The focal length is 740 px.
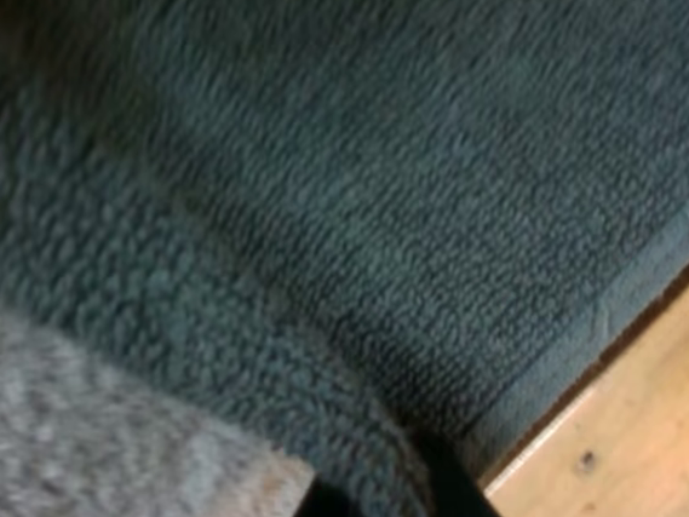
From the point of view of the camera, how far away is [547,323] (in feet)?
0.42

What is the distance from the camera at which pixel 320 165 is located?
0.11m

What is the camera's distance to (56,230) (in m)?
0.10

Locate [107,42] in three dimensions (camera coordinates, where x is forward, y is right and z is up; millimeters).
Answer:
(98, -31, 28)

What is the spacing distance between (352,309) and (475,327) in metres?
0.02

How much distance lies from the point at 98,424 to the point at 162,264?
1.08 inches

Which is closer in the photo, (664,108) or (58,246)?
(58,246)

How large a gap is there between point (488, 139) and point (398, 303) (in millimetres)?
30

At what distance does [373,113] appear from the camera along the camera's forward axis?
0.11 metres

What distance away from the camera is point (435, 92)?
11.1 cm

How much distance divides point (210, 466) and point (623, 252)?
3.10 inches

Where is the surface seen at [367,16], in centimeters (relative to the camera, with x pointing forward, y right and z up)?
(10.4, 0.3, 3.4)

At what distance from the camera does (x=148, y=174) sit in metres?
0.10

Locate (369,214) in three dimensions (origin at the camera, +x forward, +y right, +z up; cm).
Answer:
(11.4, 0.4, 0.7)

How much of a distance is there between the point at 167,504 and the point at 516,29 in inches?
3.62

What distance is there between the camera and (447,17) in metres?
0.11

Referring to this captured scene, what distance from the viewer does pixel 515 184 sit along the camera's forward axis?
11.9 cm

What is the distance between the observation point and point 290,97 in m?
0.11

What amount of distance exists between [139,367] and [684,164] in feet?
0.31
